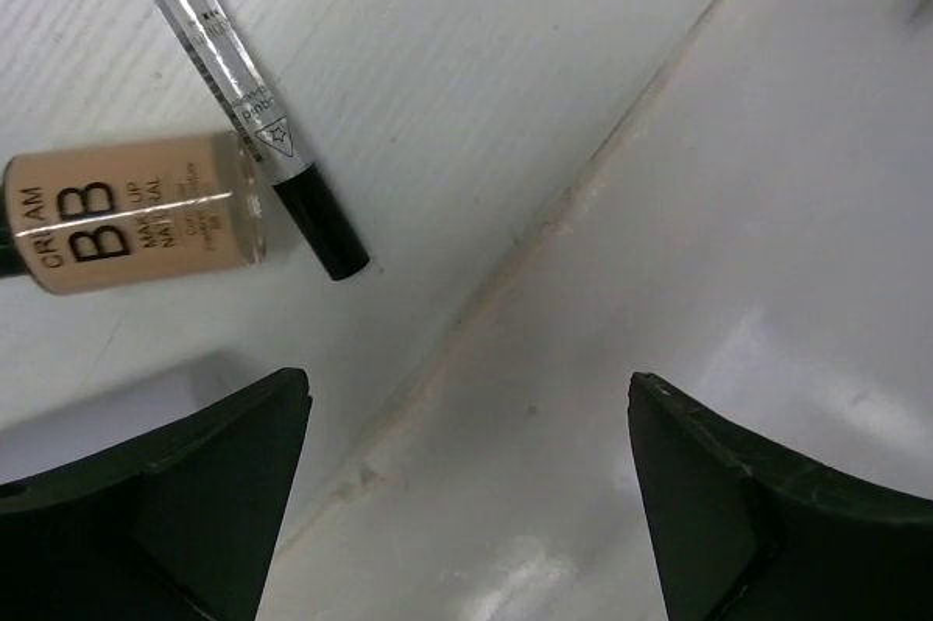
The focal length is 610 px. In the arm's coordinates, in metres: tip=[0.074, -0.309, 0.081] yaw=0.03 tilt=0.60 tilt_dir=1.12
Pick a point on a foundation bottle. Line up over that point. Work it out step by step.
Foundation bottle: at (126, 214)
Going straight down, the gripper lands at: (414, 301)
Gap right in the image ≈ -0.073 m
Gap up in the image ≈ 0.041 m
Image right, in the arm's axes = (cos(yaw), sin(yaw)) = (cos(0.03), sin(0.03)) = (1.000, 0.030)
Image up, in the arm's axes = (-sin(yaw), cos(yaw)) = (-0.030, 1.000)
Move = gap right · image right + gap up · image up = -0.073 · (1.000, 0.030) + 0.041 · (-0.030, 1.000) = (-0.074, 0.039) m
Target = tip + move = (0.074, -0.309) + (-0.074, 0.039) = (0.000, -0.270) m
Length of the move = √((-0.074)² + 0.039²) = 0.084 m
Lined up already (within 0.02 m)? 0.084 ≥ 0.02, so no
